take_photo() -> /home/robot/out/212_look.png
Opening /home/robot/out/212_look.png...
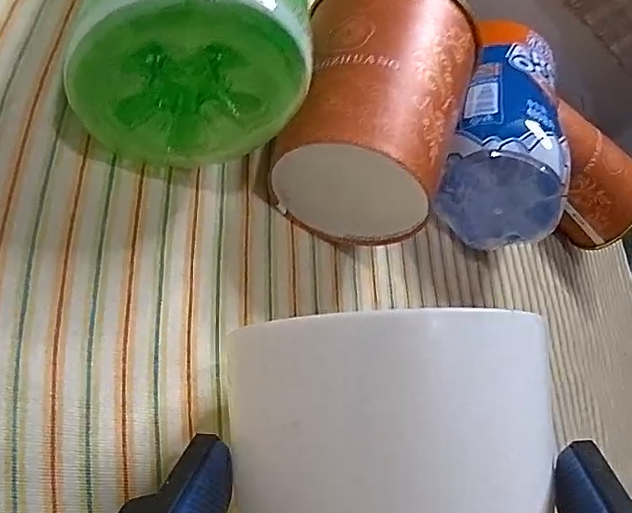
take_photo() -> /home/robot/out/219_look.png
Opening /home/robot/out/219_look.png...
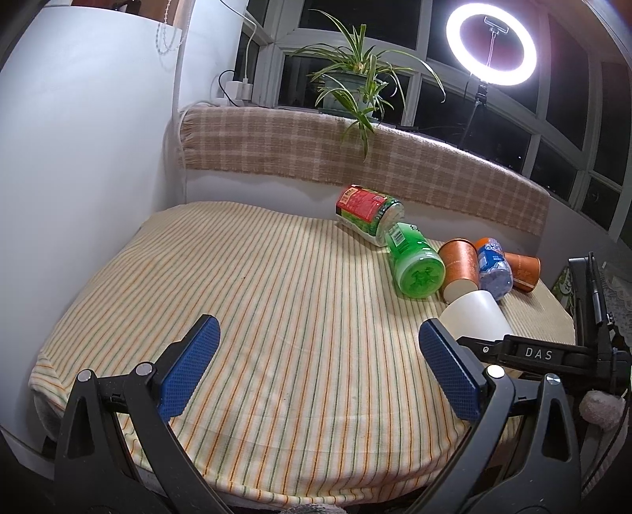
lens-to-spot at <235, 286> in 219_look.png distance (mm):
268
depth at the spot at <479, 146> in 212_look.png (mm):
217
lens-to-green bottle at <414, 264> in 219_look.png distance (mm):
273
